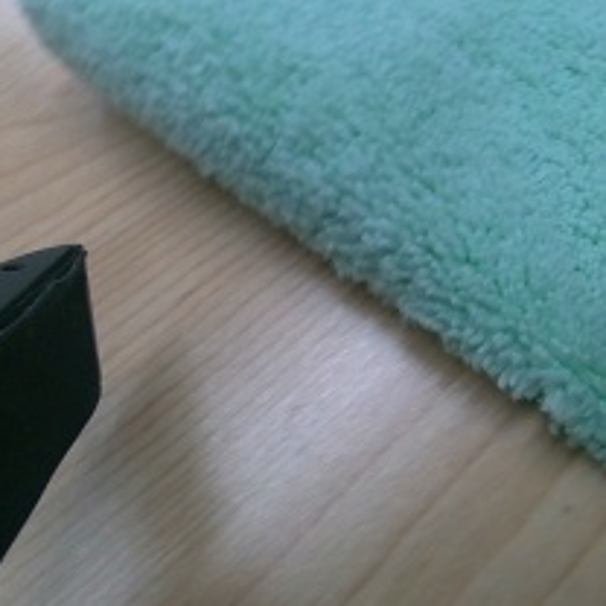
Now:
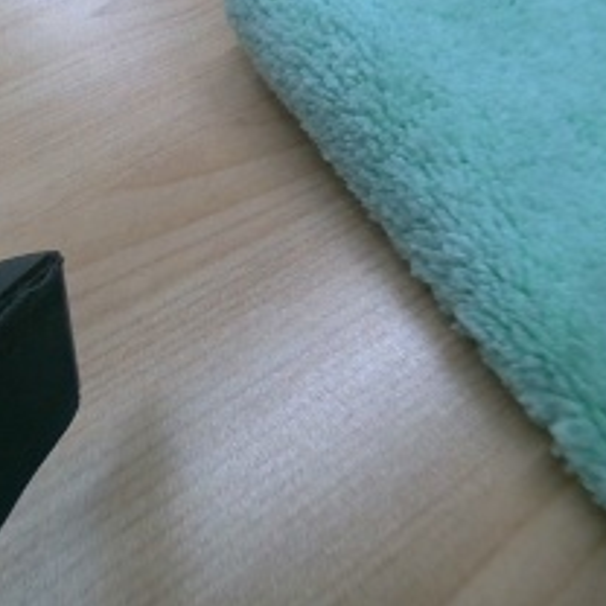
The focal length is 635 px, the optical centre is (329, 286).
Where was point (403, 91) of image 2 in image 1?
moved
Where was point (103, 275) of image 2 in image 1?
out of view
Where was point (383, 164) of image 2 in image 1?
moved
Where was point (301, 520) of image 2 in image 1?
out of view
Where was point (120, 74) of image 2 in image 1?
out of view
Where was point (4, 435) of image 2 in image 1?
on the gripper
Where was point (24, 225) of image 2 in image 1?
out of view
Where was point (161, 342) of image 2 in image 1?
out of view
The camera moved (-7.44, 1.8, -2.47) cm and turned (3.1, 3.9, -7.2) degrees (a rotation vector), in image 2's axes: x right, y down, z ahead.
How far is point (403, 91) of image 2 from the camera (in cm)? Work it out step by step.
In image 1: it moved, so can't triangulate
Estimated depth ≈ 13.2 cm
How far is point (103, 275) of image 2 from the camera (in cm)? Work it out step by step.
In image 1: out of view, so can't triangulate
Estimated depth ≈ 13.1 cm
